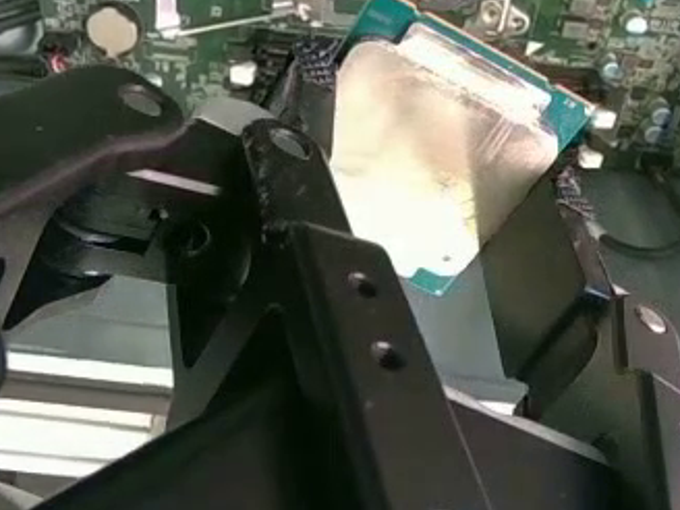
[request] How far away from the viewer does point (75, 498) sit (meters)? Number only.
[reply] 0.064
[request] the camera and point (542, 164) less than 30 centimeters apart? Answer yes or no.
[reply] Yes.
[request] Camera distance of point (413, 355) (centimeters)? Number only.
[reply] 8.1
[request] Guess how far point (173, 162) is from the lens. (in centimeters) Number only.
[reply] 10.7
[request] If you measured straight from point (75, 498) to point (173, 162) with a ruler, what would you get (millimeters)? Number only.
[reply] 52
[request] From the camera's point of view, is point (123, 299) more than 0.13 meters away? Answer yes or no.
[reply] Yes.
